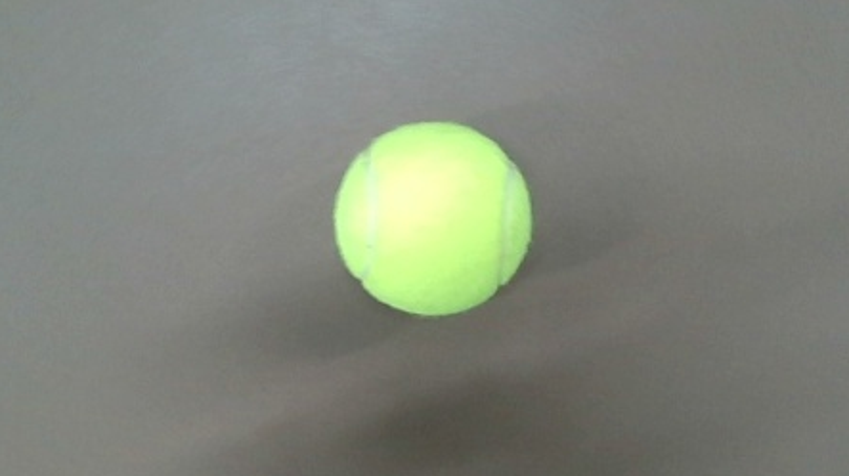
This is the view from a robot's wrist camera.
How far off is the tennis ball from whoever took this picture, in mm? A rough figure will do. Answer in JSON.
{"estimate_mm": 195}
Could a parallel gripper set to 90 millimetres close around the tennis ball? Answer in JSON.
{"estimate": true}
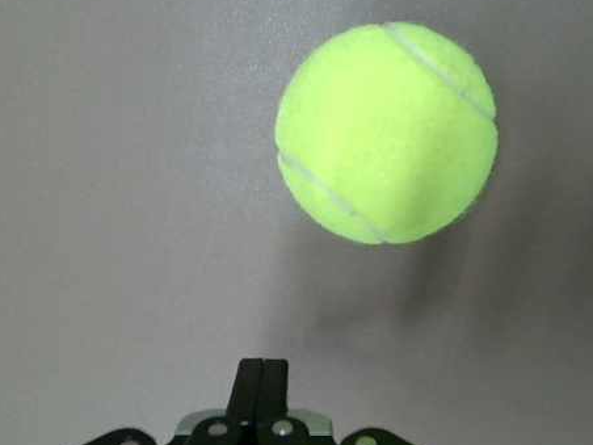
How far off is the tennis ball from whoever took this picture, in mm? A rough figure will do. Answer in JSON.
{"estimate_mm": 123}
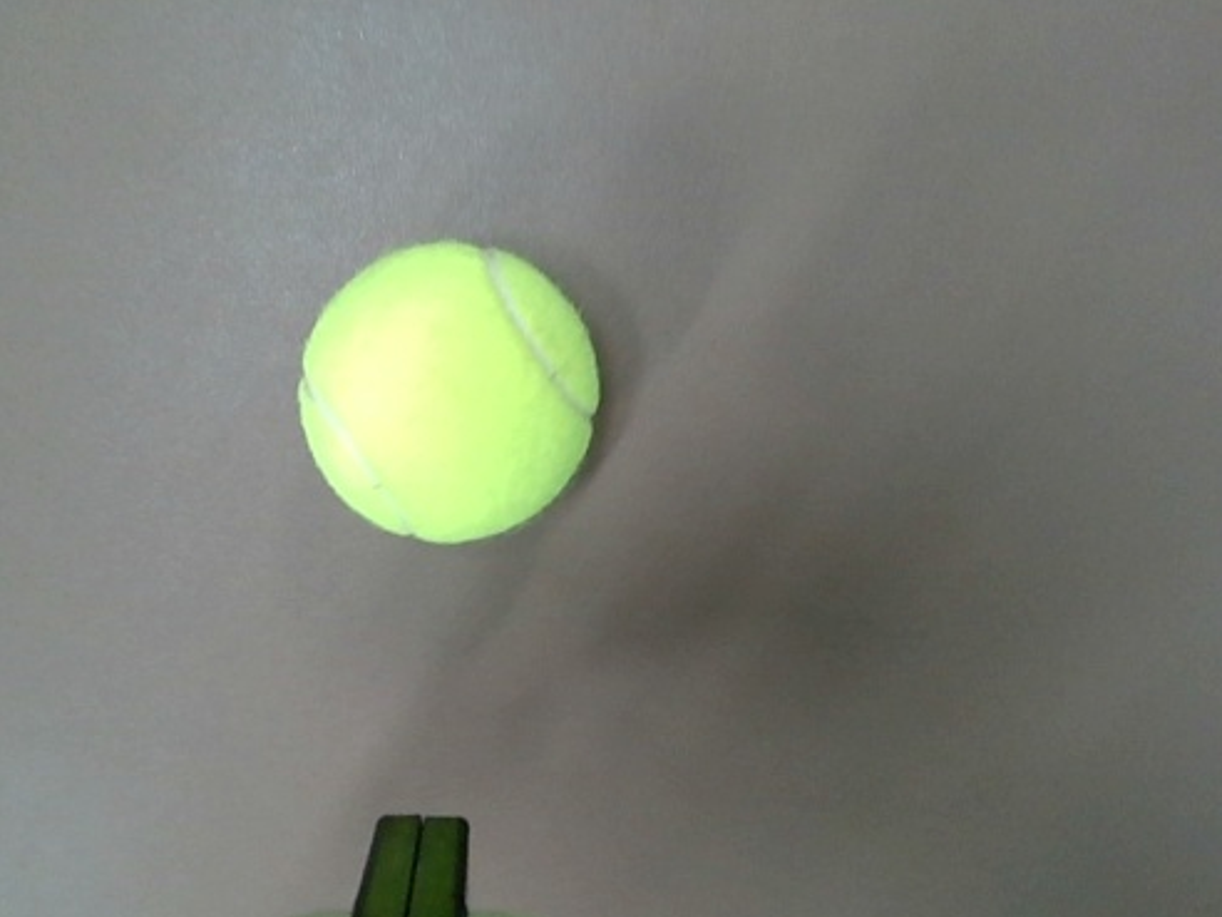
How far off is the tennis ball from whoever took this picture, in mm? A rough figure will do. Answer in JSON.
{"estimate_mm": 165}
